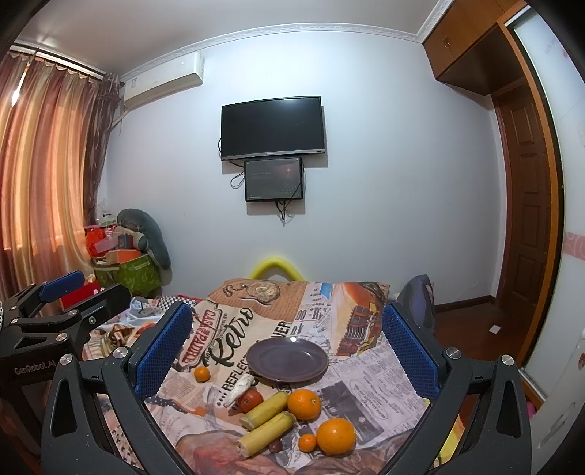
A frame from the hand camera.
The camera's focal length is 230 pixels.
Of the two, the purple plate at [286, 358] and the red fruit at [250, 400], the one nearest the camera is the red fruit.
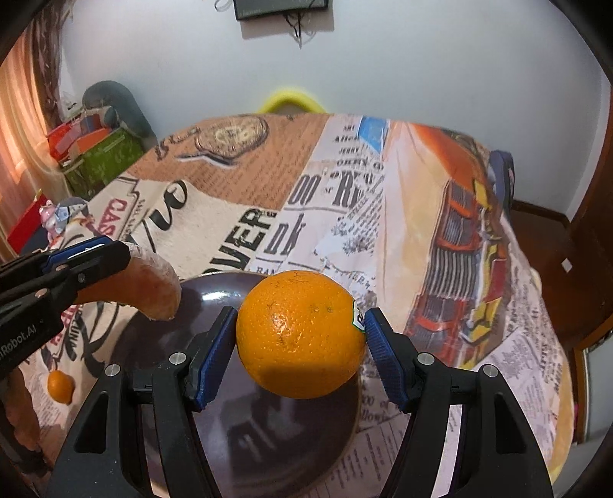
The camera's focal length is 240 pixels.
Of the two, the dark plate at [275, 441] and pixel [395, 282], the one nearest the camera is the dark plate at [275, 441].
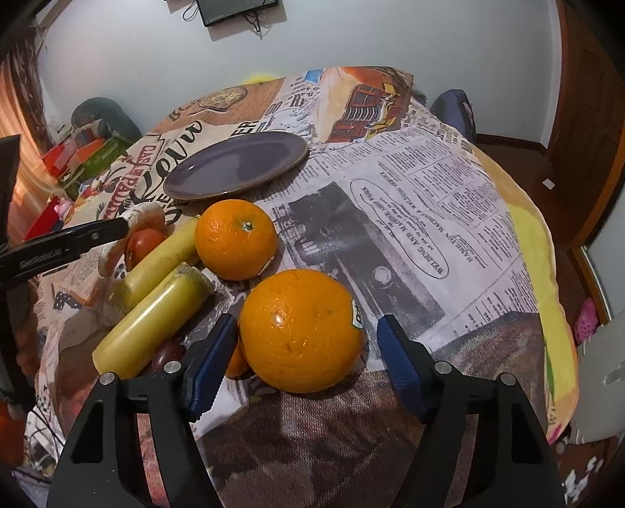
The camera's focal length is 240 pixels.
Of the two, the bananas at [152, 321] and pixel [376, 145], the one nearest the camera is the bananas at [152, 321].
